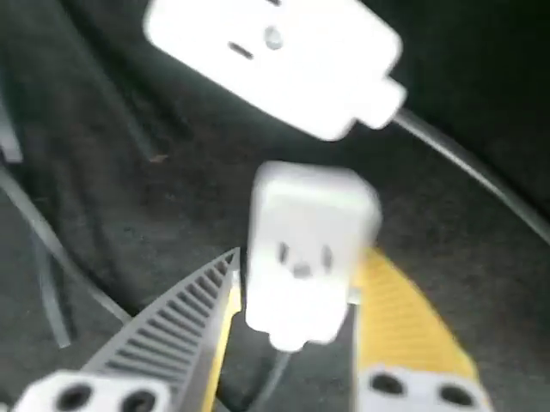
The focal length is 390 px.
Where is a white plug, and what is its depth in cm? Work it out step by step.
Pixel: (315, 216)
Edges: (248, 253), (357, 265)
Size in the image = √((357 - 248)² + (265 - 253)²) = 110 px
Actual size ≈ 3.3 cm
Distance from the camera = focal length × actual size / size in the image = 390 × 3.3 / 110 = 11.7 cm
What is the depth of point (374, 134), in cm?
12.4
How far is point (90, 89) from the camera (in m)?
0.14
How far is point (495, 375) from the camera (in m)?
0.15
